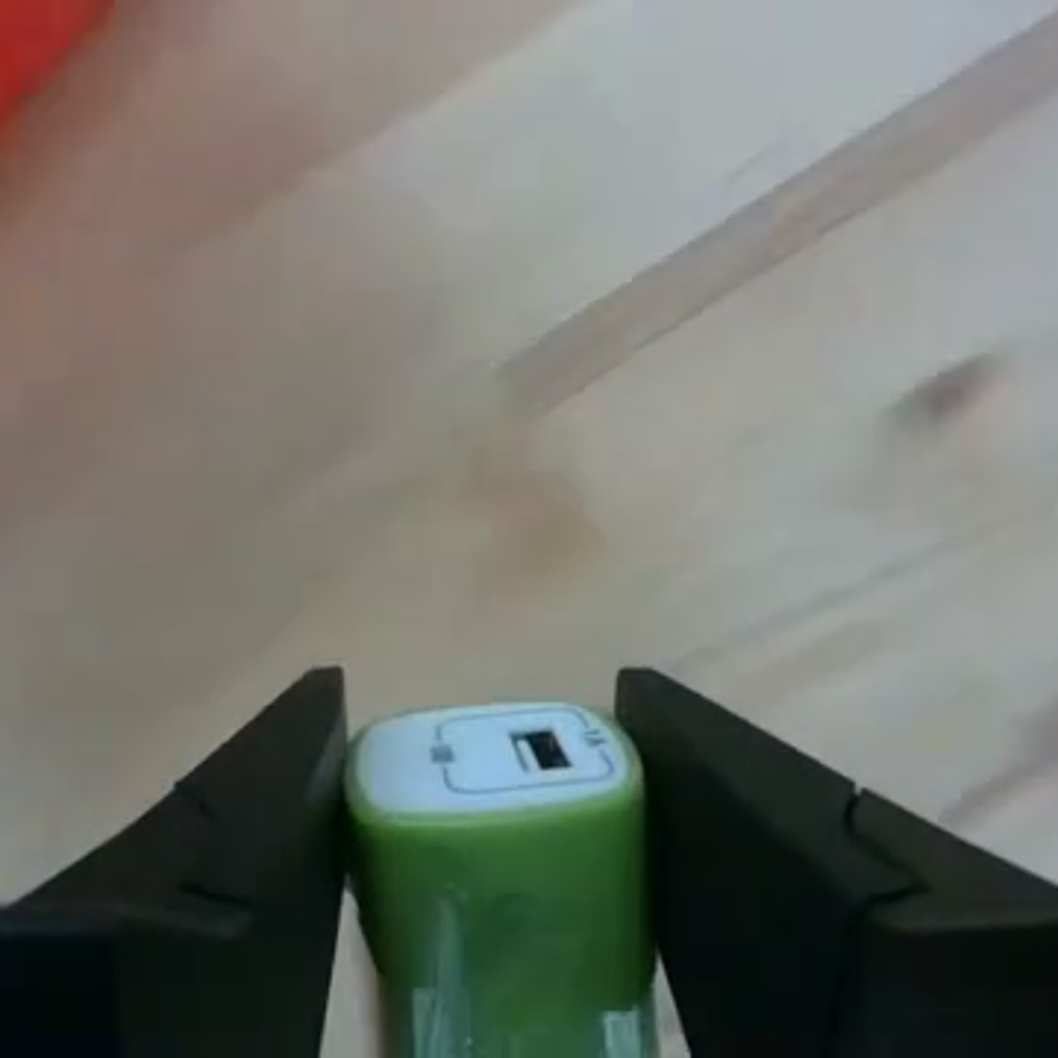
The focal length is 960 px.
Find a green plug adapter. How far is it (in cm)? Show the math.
Pixel: (492, 789)
Edge pixels: (357, 894), (644, 875)
Size in the image = sqrt((644 - 357)^2 + (894 - 875)^2) = 288 px
Actual size ≈ 2.6 cm
Depth = focal length * actual size / size in the image = 960 * 2.6 / 288 = 8.7 cm
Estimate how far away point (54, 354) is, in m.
0.160
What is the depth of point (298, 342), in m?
0.163
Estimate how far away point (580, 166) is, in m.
0.164
